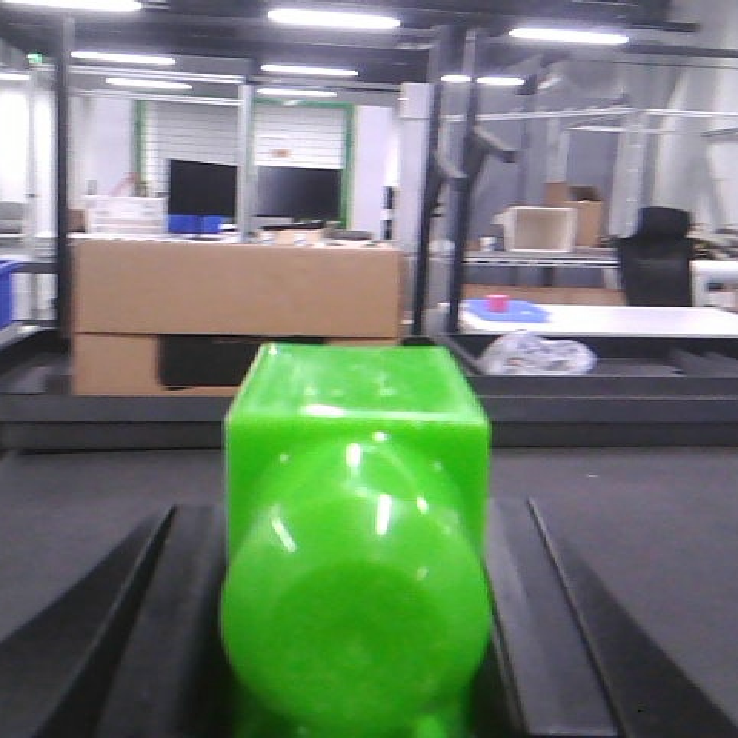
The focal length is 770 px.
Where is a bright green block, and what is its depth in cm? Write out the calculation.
Pixel: (357, 615)
Edge pixels: (229, 541), (482, 541)
Size in pixels = 482 - 229 = 253 px
Actual size ≈ 2.9 cm
Distance = focal length × actual size / size in pixels = 770 × 2.9 / 253 = 8.8 cm
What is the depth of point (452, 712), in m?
0.086
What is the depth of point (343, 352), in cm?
11.8
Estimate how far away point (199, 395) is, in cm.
106.9
